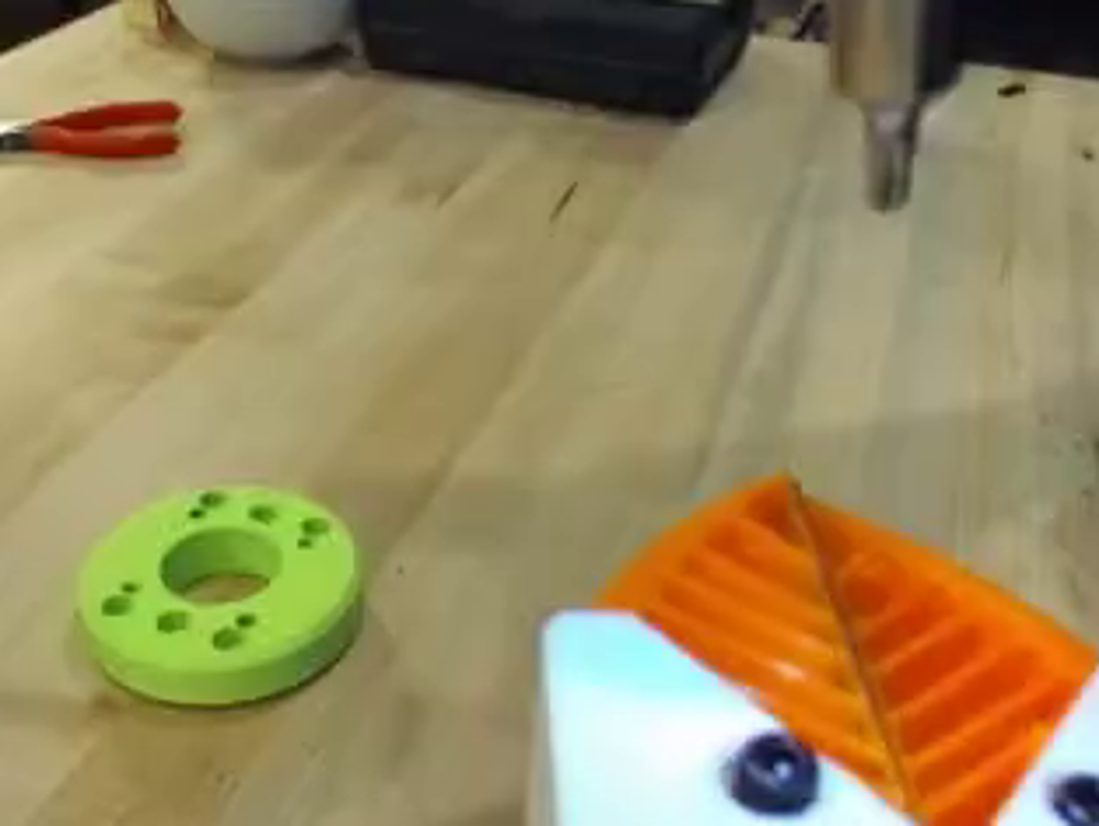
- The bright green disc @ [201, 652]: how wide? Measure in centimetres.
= 8.4
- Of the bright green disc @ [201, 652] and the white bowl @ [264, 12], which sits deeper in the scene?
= white bowl
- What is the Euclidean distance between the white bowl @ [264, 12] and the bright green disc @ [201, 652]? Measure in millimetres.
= 553
